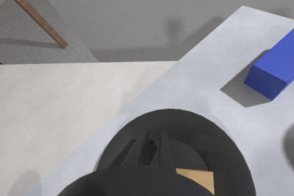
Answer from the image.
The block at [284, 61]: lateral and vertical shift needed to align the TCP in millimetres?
133 mm to the right, 76 mm up

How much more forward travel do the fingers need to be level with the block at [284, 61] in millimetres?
18 mm

